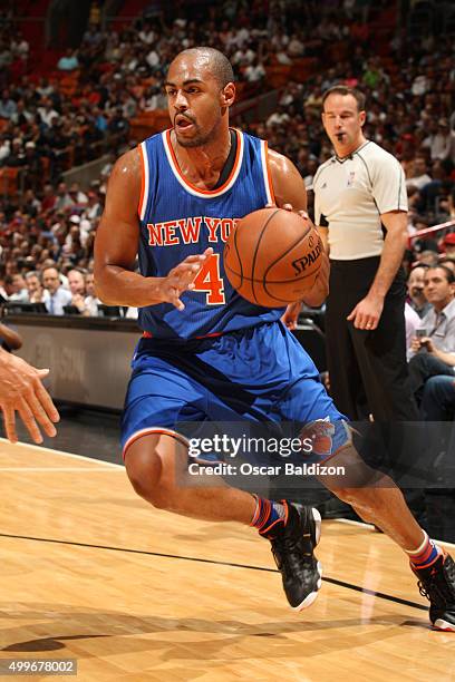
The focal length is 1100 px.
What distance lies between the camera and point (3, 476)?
20.8 feet

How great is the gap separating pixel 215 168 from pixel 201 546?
1.81 meters

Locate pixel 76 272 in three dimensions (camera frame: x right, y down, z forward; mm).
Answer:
(-1439, -653, 10438)

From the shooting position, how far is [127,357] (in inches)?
332

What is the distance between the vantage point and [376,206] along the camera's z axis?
5.13 metres

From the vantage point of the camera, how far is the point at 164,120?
65.2ft

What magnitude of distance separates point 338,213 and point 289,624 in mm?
2238

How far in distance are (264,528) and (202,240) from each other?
37.1 inches

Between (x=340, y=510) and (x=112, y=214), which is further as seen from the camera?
(x=340, y=510)

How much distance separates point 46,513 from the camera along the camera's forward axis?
532 centimetres

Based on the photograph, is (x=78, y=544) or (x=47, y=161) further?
(x=47, y=161)

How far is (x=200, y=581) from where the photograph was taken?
4.09m

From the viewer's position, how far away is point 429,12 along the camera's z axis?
18422 mm

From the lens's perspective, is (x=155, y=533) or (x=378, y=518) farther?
(x=155, y=533)

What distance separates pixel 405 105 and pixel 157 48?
8459 mm

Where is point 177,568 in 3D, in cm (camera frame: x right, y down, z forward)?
(-19, 89, 426)

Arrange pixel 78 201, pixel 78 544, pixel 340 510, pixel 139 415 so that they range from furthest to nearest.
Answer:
pixel 78 201, pixel 340 510, pixel 78 544, pixel 139 415

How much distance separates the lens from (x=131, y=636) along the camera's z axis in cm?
338

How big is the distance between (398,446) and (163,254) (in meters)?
2.95

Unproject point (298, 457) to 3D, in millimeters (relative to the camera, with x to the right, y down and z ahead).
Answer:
(239, 394, 3707)

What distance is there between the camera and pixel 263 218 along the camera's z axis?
11.0ft

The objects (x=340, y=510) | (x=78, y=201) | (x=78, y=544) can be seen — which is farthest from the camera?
(x=78, y=201)

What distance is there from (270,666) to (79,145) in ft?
59.9
